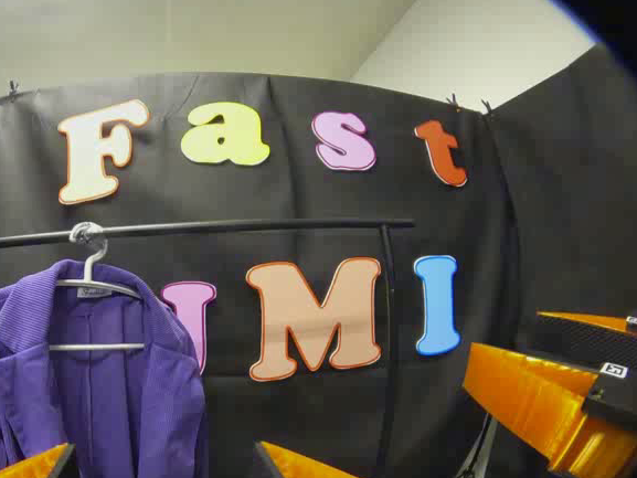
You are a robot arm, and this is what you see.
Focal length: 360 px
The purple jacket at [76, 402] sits 342mm from the camera.
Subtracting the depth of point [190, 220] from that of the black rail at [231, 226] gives -301mm.
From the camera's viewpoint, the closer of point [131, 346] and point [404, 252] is point [131, 346].
